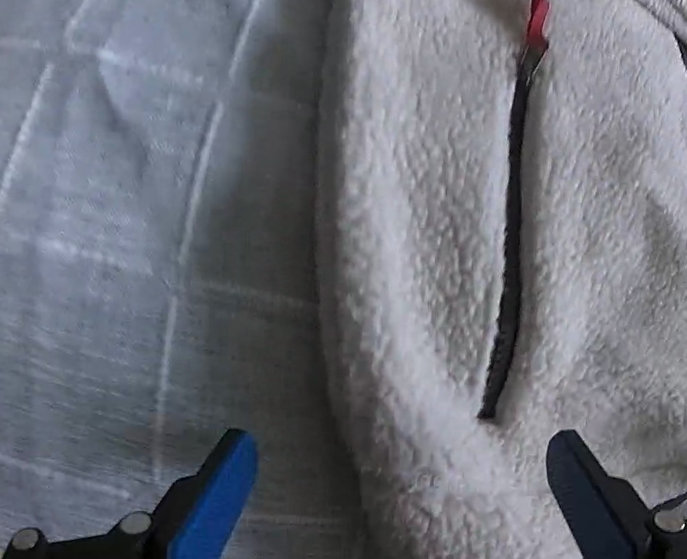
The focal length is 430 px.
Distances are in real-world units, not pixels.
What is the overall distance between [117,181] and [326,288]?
7.2 centimetres

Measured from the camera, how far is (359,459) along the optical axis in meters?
0.114

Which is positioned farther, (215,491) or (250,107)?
(250,107)

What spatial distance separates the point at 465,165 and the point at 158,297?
0.110 meters

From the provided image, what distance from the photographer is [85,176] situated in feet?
0.359

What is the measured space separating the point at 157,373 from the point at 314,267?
0.187 feet

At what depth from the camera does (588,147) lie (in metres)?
0.163

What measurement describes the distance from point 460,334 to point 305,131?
0.084m

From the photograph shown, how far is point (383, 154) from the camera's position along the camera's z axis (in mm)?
128

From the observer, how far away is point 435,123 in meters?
0.141

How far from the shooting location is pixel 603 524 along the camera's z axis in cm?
6.4

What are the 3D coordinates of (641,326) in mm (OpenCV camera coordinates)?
(144, 20, 168)

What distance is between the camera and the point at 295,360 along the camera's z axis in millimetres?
125

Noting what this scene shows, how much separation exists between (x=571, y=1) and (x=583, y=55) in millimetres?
44

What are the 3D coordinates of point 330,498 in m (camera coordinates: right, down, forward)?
(-0.006, 0.070, 0.124)

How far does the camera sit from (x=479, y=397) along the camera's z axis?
13.5cm

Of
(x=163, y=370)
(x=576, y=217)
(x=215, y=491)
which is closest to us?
(x=215, y=491)

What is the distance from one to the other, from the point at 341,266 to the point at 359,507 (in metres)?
0.081

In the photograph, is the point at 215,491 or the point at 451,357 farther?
the point at 451,357

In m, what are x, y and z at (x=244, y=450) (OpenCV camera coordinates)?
(-0.026, 0.042, 0.098)

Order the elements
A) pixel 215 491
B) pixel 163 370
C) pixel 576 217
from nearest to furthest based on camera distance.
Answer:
pixel 215 491 < pixel 163 370 < pixel 576 217

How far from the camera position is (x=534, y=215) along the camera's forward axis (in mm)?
151
